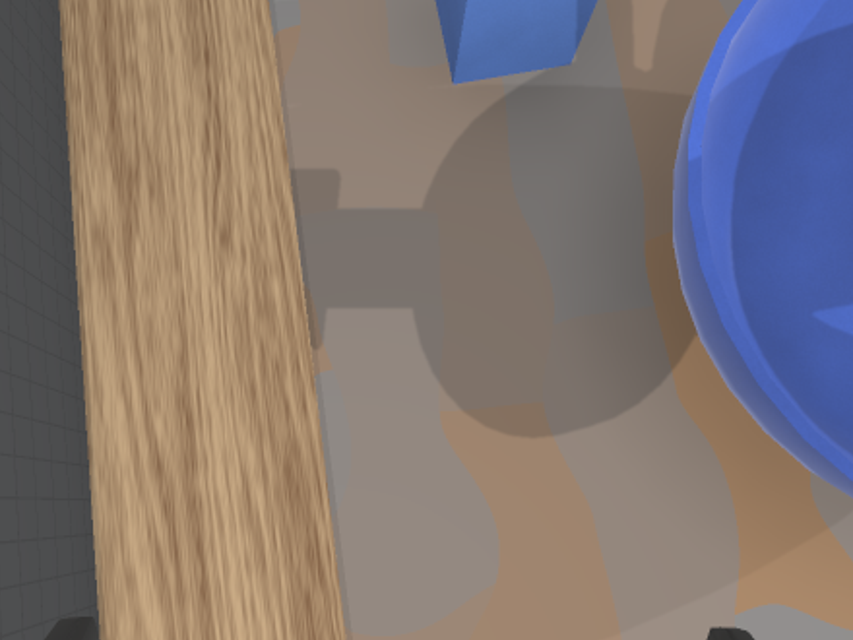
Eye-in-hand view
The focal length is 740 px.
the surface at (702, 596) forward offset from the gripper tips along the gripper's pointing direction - 67 mm.
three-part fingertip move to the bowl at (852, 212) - Right: 138 mm, up: 31 mm, forward: 137 mm.
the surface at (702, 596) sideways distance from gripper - Right: 88 mm.
